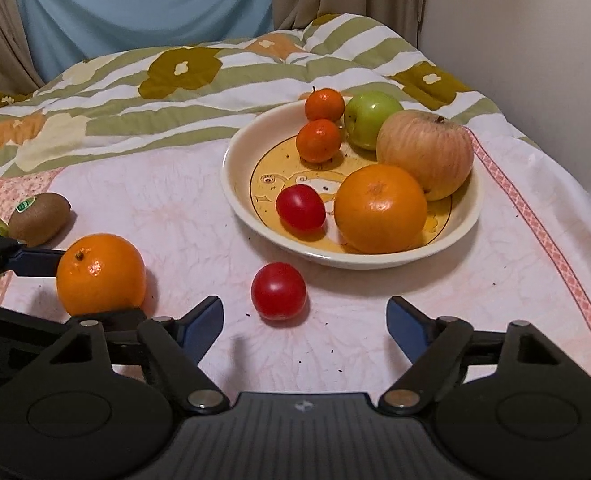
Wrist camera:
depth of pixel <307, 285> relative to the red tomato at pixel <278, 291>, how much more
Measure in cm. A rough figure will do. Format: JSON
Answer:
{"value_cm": 3}
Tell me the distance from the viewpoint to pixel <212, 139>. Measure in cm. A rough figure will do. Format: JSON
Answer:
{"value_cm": 62}
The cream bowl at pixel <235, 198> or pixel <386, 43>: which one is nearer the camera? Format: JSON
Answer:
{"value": "cream bowl at pixel <235, 198>"}
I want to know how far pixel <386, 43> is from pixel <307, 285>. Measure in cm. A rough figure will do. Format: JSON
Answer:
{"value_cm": 96}
